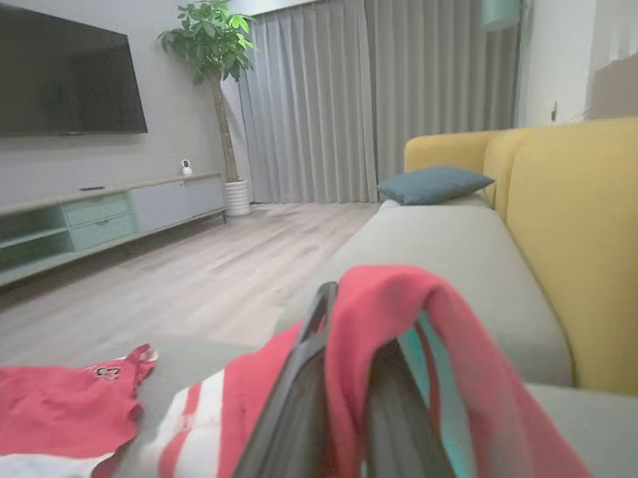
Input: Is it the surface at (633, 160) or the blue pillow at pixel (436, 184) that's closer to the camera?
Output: the surface at (633, 160)
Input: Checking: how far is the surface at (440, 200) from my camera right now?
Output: 1.61 m
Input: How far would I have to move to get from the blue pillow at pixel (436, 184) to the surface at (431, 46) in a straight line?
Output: 2.39 m
